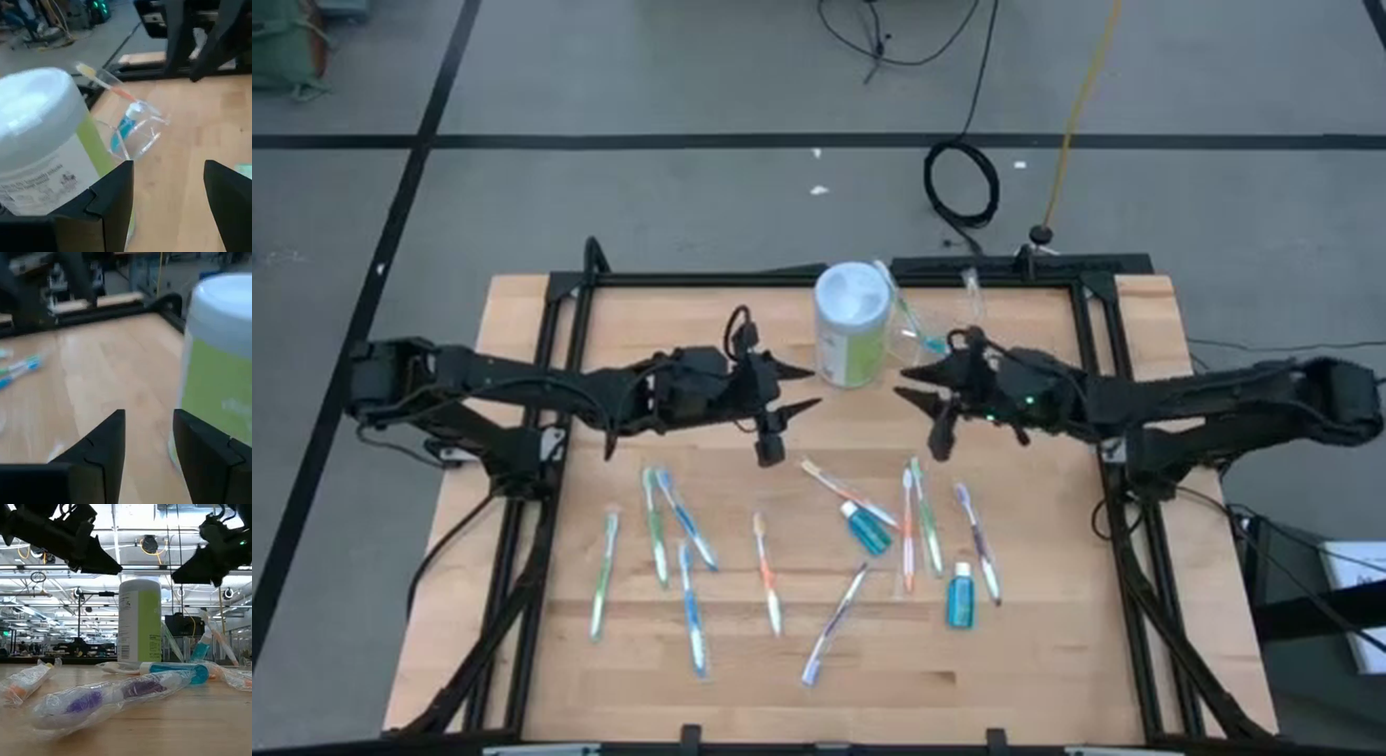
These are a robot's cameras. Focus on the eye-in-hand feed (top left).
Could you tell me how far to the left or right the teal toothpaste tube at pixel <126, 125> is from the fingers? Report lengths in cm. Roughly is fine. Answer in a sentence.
My estimate is 5 cm to the left.
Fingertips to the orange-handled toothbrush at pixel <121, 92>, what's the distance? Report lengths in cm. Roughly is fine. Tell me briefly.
33 cm away.
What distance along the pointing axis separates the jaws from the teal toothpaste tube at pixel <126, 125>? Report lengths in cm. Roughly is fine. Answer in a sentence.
That'd be 26 cm.
